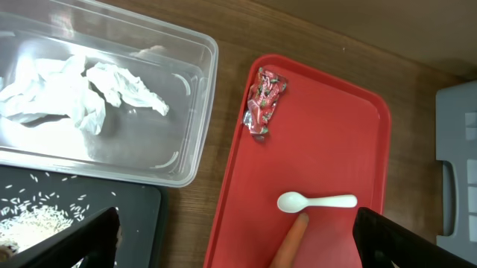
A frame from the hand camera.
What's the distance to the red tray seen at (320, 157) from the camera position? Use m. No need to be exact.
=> 0.43 meters
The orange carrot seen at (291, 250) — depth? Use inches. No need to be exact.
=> 14 inches
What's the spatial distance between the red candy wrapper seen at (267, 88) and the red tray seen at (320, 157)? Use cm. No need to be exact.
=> 15 centimeters
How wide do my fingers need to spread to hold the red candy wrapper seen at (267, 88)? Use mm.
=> 48 millimeters
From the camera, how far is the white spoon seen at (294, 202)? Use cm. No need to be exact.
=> 39 centimeters
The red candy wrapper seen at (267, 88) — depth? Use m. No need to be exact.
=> 0.40 meters
